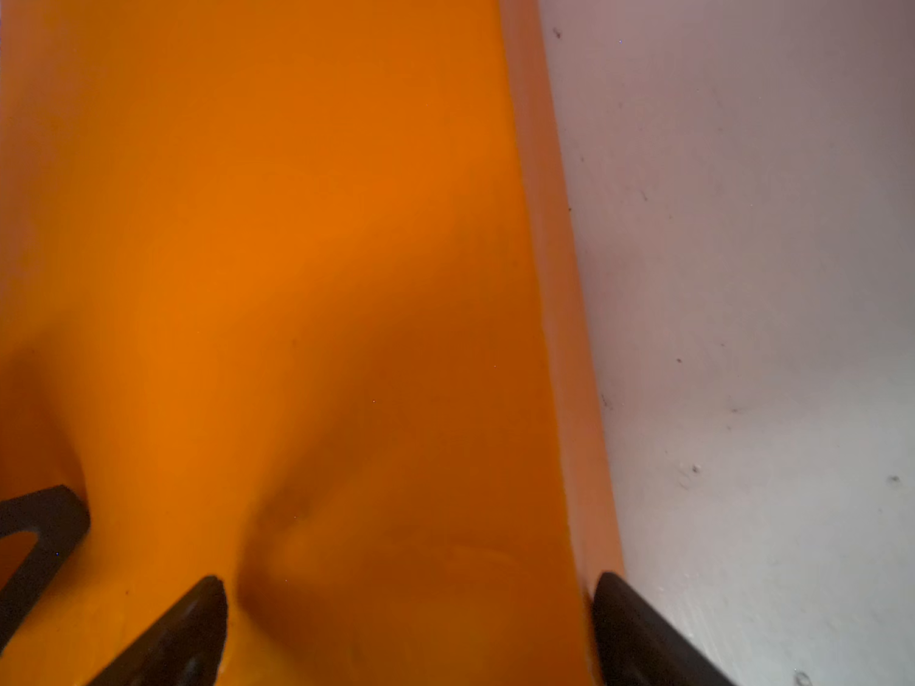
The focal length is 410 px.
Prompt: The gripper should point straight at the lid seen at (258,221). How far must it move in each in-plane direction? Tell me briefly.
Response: 4 centimetres left and 7 centimetres up.

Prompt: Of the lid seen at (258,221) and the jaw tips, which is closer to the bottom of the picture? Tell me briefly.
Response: The jaw tips are nearer the bottom of the picture than the lid seen at (258,221).

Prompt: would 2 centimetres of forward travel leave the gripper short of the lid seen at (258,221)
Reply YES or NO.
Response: YES

